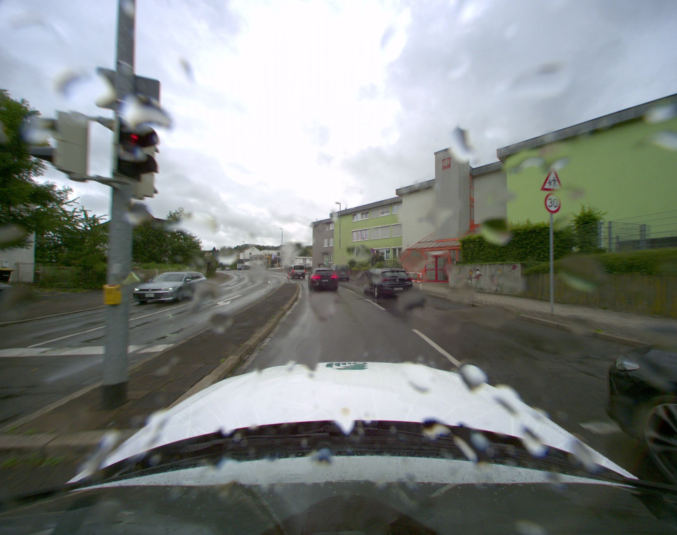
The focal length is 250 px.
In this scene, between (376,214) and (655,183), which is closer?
(655,183)

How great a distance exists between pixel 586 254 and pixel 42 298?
75.2ft

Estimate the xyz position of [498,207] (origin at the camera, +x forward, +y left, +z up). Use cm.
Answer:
(2384, -1462, 542)

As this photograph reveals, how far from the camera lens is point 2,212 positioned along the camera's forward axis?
28.2 feet

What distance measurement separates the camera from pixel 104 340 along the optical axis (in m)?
2.59

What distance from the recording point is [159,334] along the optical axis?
38.9 ft

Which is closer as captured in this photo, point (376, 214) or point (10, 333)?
point (10, 333)

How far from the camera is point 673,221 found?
14.8m

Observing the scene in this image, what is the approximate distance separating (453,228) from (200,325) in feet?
69.0

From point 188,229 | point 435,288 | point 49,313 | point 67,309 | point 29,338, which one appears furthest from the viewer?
point 188,229

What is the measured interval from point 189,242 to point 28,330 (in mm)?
26010

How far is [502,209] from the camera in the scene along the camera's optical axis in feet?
77.5

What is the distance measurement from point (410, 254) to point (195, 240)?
24.8m

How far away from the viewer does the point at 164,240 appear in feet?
96.3

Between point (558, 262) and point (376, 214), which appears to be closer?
point (558, 262)

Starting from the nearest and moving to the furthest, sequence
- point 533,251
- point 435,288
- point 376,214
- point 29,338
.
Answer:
point 29,338 < point 533,251 < point 435,288 < point 376,214

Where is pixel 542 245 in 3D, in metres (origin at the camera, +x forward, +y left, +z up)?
(11.25, -8.83, 0.89)

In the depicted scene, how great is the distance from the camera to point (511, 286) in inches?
451

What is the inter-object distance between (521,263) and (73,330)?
1552 centimetres

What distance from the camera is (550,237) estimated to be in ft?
35.3

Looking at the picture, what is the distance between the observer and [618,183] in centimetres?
1644

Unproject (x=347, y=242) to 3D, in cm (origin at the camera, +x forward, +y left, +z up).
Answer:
(4250, -74, 383)

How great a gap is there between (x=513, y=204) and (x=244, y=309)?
21882mm
